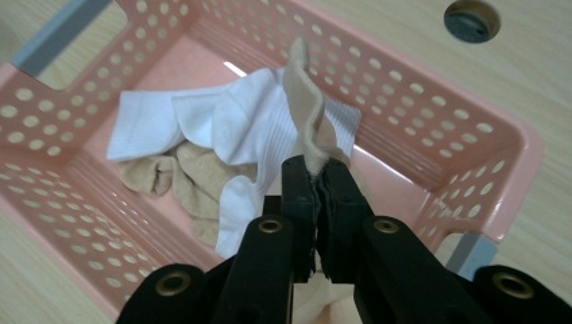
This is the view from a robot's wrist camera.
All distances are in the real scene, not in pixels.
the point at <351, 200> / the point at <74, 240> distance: 17.7 cm
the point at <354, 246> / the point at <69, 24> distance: 23.5 cm
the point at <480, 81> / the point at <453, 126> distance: 10.2 cm
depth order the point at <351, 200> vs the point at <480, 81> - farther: the point at <480, 81>
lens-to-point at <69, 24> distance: 19.8 cm
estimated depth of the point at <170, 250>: 23.1 cm
